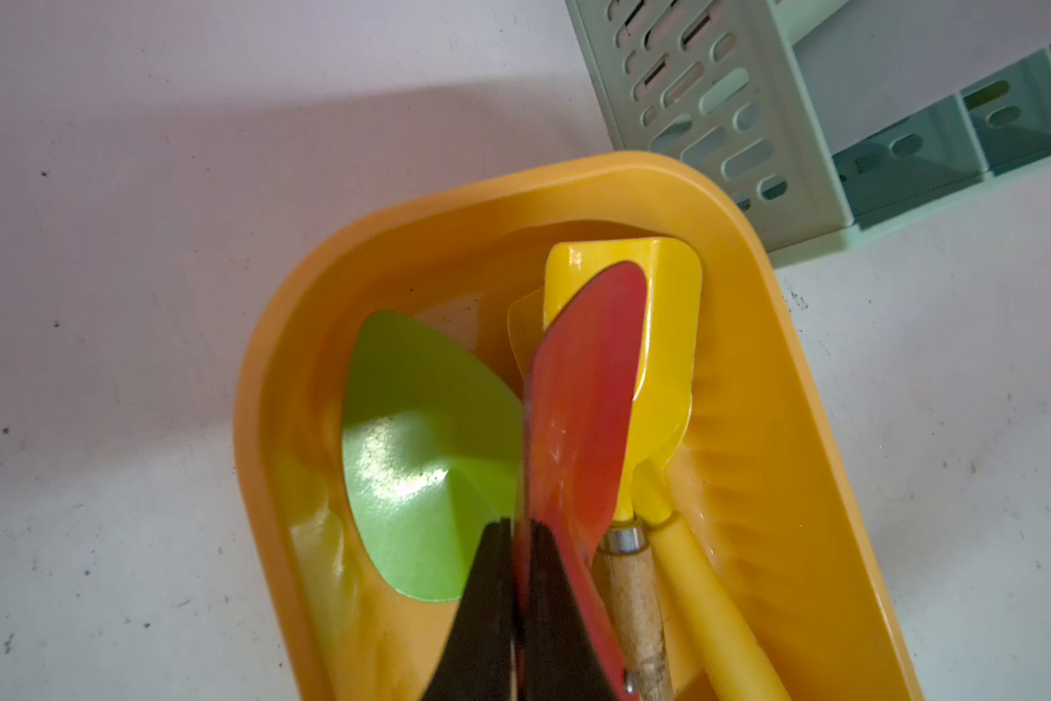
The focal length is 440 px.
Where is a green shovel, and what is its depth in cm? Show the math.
Location: (419, 460)
Endpoints: (420, 601), (438, 332)
Size in pixels = √((438 − 420)² + (601 − 332)²) = 270 px
Real size ≈ 9.1 cm
Depth = focal length × real size / size in pixels = 440 × 9.1 / 270 = 14.8 cm
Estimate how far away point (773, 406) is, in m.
0.156
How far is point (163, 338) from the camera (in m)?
0.146
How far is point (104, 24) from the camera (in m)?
0.154
